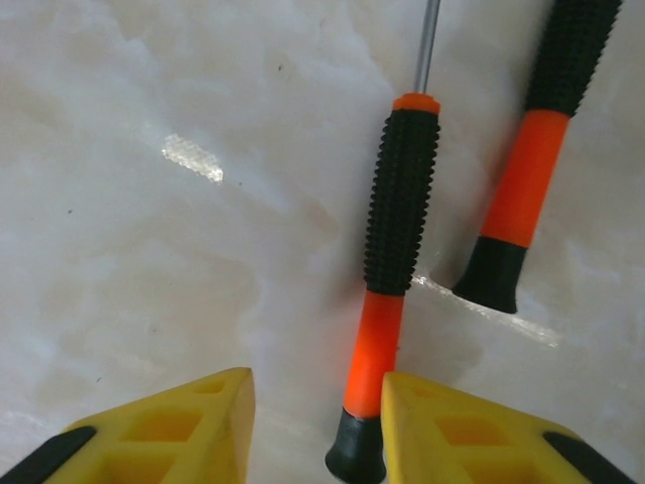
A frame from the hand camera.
**Question:** Point (79, 146) and point (605, 362): which is further from the camera?
**Answer:** point (605, 362)

**Question:** Give me the depth of point (347, 193). (in centimetres) Leave out the unit.
**Answer:** 10.0

**Question:** how far away is the slim orange-and-black screwdriver at (398, 252) from the camera in this shot
(in centimetres) Leave out the unit.
**Answer:** 9.2

